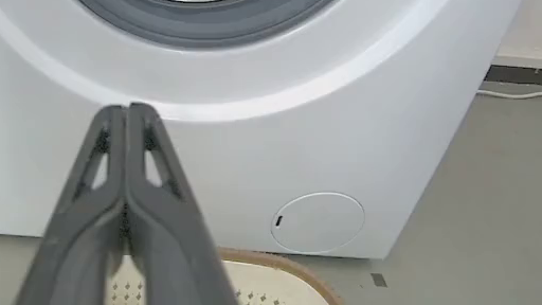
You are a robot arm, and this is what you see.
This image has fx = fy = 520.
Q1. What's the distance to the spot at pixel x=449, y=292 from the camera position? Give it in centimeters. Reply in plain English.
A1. The camera sees the spot at pixel x=449, y=292 at a depth of 78.6 cm.

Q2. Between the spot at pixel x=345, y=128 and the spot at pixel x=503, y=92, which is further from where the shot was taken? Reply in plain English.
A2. Seen from the camera, of the spot at pixel x=503, y=92 and the spot at pixel x=345, y=128 the further one is the spot at pixel x=503, y=92.

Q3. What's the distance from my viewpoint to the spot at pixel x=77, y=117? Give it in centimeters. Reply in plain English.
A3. The spot at pixel x=77, y=117 has a depth from the camera of 51.7 cm.

